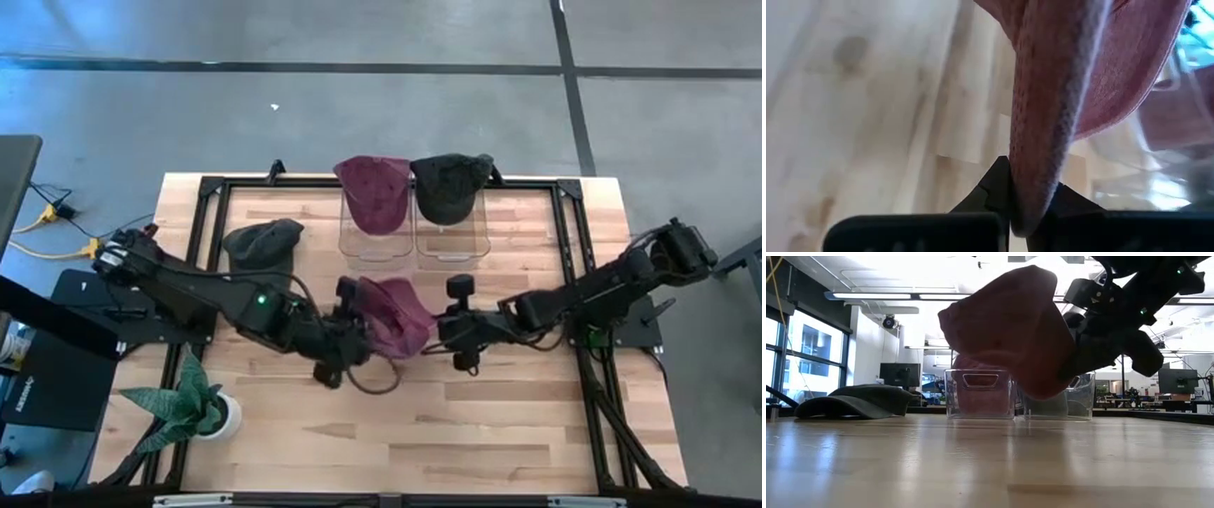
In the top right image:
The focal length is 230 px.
1. Measure pixel (x=820, y=86) to the hat at pixel (x=1035, y=168), straight line. In millimetres, please. A rough figure will do. Say it as you would aloud.
One hundred fifty-three millimetres
2. Need depth of the hat at pixel (x=1035, y=168) from the camera. In millimetres, please. A rough figure will do. Say it as you would aloud.
Sixty-four millimetres
3. How far into the scene is pixel (x=820, y=86), counting from the camera in millimetres? A rough figure will do. Say it as you would aloud.
One hundred forty-five millimetres
